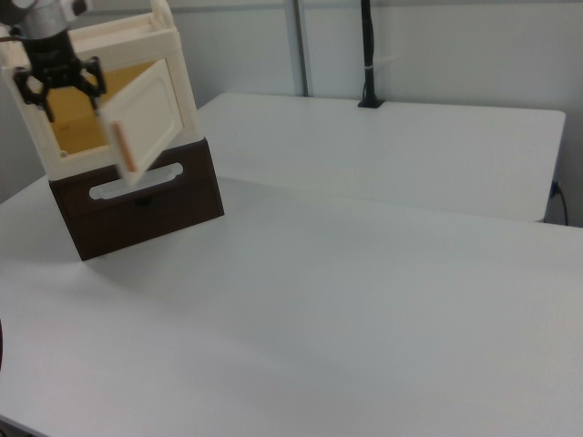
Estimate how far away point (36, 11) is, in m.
0.830
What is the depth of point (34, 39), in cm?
88.9
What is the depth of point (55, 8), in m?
0.849
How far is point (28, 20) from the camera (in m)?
0.836
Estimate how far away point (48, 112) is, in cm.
98.7
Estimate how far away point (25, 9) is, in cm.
76.1
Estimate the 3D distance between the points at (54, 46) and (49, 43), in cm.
0.9
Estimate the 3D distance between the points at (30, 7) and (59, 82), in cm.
18.6
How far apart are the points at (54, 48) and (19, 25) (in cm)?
6.0
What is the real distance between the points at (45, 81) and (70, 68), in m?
0.048
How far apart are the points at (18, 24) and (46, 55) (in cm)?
6.1
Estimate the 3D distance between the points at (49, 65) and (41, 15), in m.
0.085
